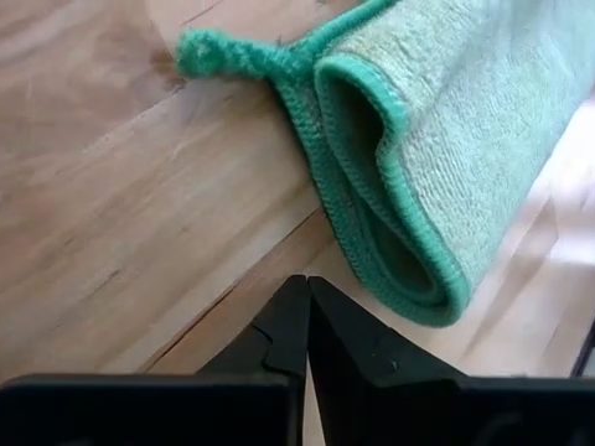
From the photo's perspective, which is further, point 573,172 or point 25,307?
point 573,172

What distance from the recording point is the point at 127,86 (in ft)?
0.238

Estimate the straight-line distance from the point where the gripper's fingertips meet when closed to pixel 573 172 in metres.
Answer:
0.178

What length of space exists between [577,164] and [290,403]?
236 mm

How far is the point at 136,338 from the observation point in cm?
7.4

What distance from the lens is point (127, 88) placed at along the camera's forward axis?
73mm

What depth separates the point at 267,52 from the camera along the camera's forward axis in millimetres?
91

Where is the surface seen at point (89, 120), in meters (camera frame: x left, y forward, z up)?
(0.037, 0.069, 0.018)

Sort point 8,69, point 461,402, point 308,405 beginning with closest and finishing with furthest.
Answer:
point 461,402, point 8,69, point 308,405

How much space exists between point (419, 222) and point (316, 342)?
0.132ft

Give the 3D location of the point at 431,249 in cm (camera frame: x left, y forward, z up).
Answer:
(-3.4, 10.5, -0.7)

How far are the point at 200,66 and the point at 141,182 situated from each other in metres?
0.027

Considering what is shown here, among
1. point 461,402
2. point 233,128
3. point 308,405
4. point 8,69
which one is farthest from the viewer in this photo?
point 308,405

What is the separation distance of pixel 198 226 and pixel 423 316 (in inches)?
2.90

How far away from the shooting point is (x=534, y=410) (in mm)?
36

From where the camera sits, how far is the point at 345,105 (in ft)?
0.334

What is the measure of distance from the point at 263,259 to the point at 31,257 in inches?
1.88

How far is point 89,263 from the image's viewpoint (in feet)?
0.224

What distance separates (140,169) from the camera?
0.075m

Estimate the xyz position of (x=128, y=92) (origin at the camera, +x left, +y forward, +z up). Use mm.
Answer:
(32, 73, 24)

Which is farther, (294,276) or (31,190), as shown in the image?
(294,276)

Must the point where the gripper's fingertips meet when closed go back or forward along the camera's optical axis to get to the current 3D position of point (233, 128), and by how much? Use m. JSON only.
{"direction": "back", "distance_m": 0.021}

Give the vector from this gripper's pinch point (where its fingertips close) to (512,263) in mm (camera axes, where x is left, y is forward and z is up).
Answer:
(-89, 68, 3)

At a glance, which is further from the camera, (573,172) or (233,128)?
(573,172)

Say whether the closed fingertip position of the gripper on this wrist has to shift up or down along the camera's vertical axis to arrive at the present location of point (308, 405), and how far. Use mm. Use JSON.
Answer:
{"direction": "down", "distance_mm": 31}

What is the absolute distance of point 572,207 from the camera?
214mm
